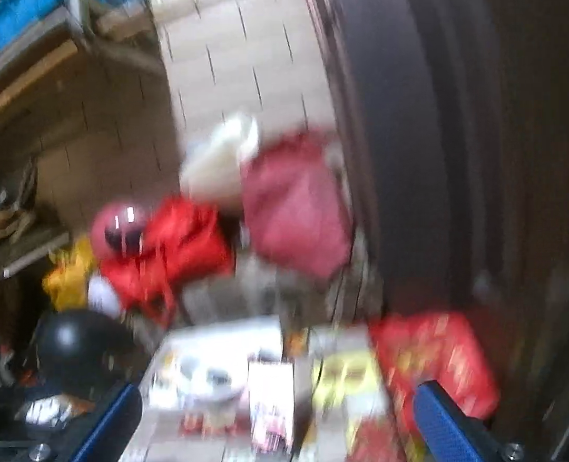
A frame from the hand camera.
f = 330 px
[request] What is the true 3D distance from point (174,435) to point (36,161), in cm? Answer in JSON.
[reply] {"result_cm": 132.5}
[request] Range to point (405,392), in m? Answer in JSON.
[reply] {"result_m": 0.559}
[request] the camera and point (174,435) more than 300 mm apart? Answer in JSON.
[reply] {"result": true}
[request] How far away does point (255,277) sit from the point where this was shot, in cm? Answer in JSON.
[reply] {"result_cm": 83.9}
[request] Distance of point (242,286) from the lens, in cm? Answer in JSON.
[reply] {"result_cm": 84.3}
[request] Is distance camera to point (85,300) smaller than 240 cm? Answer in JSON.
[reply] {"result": true}
